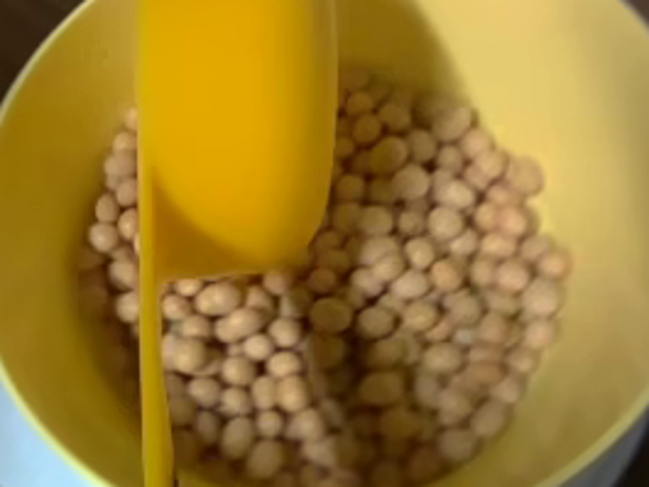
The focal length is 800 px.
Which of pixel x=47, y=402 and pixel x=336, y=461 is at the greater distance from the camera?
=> Pixel x=336, y=461.
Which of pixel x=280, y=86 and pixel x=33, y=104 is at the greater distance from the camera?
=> Pixel x=33, y=104.
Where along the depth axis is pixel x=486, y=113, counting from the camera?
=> About 17.6cm.
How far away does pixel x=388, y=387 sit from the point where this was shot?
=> About 15.7cm.
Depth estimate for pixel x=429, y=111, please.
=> About 18.0cm.
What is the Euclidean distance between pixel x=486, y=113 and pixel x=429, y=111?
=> About 1.1cm.
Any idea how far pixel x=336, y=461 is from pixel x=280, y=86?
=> About 7.1cm.
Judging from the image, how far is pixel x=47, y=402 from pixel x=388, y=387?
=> About 6.6cm.
